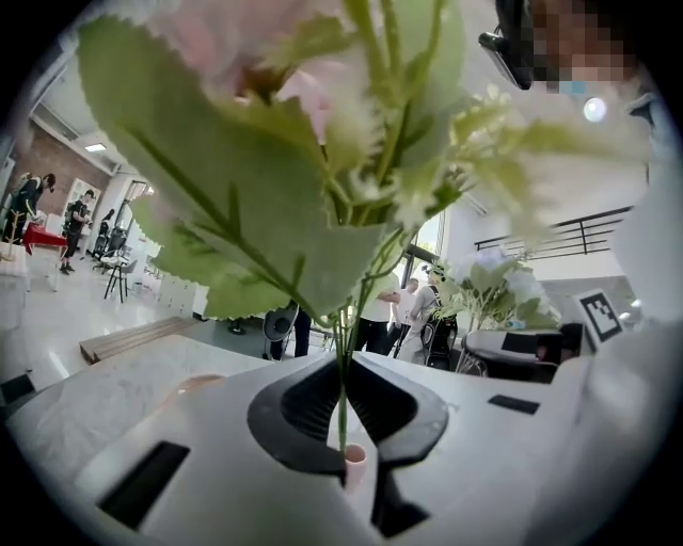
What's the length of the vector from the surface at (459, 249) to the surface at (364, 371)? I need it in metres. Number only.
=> 5.48
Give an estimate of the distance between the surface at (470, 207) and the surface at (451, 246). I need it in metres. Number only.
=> 1.92
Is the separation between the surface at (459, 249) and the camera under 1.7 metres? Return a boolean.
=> false
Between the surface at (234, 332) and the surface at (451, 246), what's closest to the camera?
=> surface at (234, 332)
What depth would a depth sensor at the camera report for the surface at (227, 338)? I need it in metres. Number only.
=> 2.06
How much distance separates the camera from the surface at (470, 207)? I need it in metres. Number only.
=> 4.48
